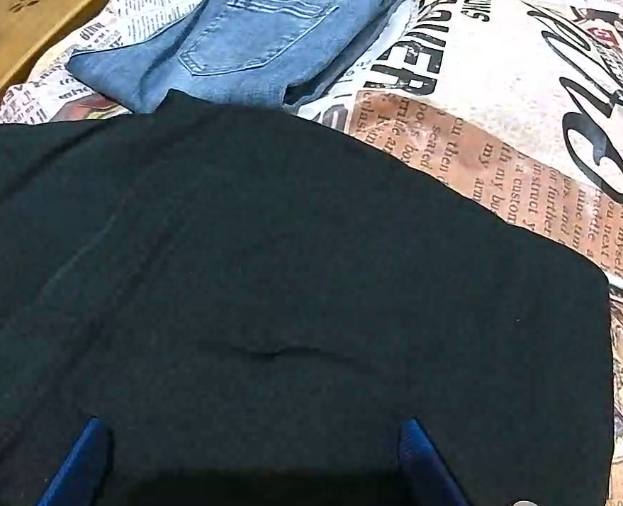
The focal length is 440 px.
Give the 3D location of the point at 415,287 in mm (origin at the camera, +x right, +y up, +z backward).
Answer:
(40, -12, -165)

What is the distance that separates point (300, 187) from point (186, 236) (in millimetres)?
56

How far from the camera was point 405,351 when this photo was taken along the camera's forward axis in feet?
0.491

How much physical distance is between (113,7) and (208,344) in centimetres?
45.2

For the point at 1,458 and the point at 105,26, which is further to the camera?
the point at 105,26

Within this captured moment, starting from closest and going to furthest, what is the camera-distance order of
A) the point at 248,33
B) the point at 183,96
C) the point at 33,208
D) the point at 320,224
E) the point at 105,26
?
the point at 320,224 < the point at 33,208 < the point at 183,96 < the point at 248,33 < the point at 105,26

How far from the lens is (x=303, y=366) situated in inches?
5.78

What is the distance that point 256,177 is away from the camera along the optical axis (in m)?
0.205

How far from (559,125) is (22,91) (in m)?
0.427

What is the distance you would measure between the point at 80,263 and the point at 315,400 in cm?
12.4

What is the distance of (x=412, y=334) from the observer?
0.154m

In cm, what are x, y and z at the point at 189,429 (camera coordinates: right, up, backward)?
(-3.9, -5.7, -13.1)

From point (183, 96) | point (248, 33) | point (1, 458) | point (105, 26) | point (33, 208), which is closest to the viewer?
point (1, 458)

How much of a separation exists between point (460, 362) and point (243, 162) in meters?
0.136

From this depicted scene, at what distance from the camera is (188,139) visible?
0.229 metres

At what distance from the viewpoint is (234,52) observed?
0.341 metres

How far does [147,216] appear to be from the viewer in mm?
195

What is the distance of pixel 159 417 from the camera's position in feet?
0.439

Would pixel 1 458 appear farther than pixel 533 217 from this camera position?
No

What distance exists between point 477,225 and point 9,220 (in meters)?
0.249

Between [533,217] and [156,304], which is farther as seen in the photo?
[533,217]

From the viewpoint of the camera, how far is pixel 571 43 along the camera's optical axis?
0.267 meters

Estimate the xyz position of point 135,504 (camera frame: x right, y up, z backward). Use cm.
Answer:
(-5.3, -7.7, -11.2)
